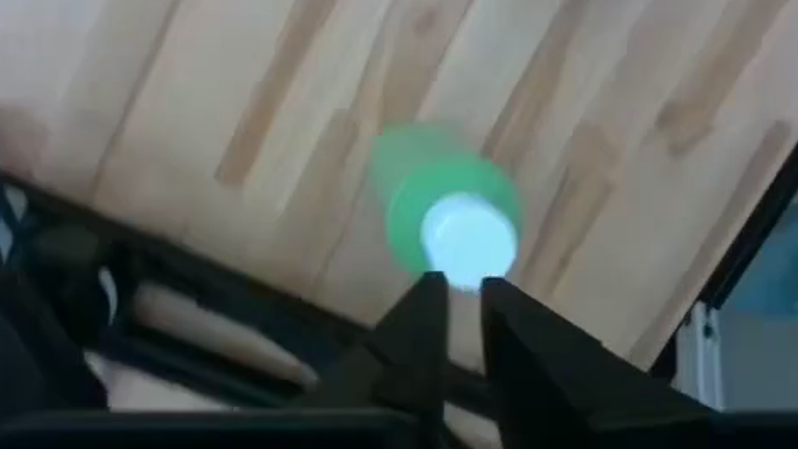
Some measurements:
Depth-wise, along the approach, the green paint bottle lies in front of the fingers by 7.7 centimetres.
